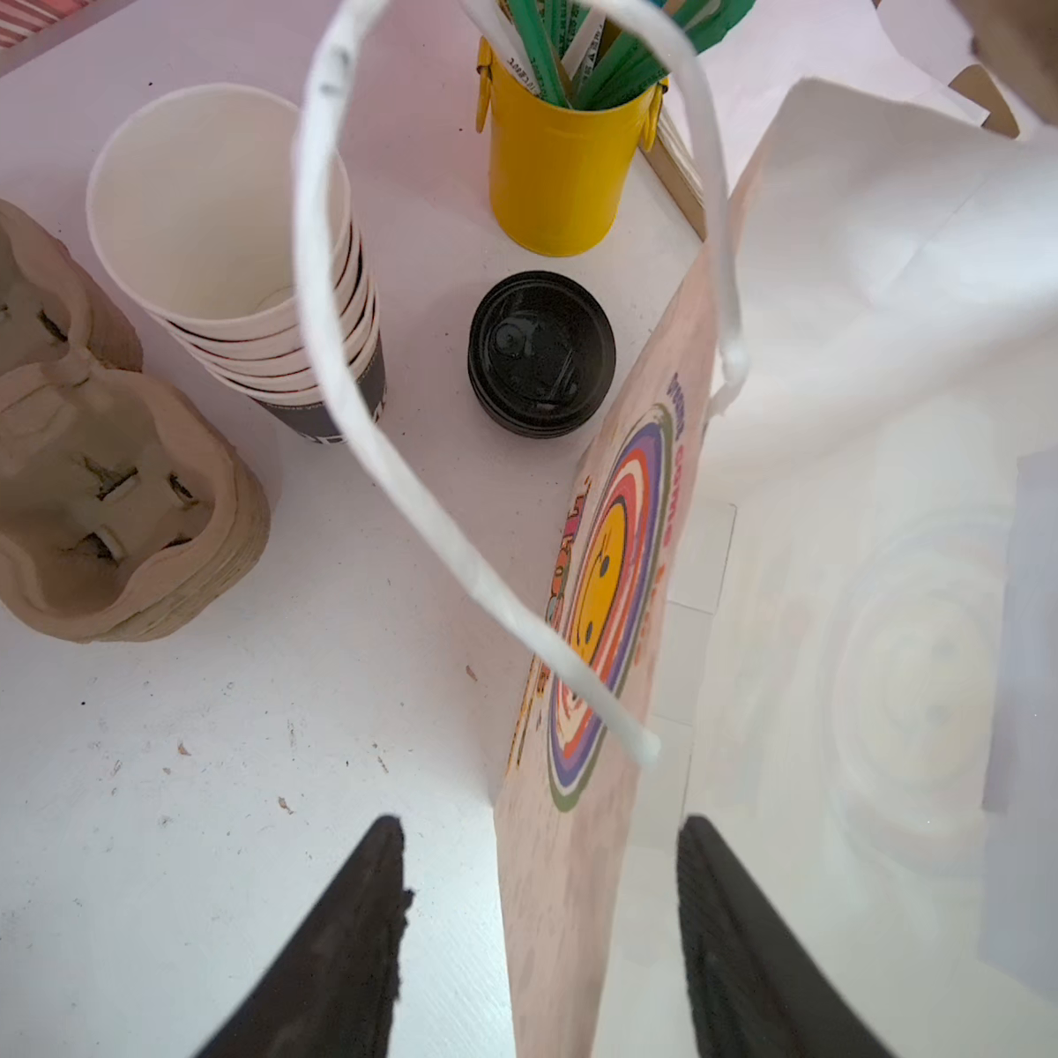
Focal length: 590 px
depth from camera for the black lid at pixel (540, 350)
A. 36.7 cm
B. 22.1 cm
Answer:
A. 36.7 cm
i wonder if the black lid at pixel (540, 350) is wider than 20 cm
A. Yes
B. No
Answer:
B. No
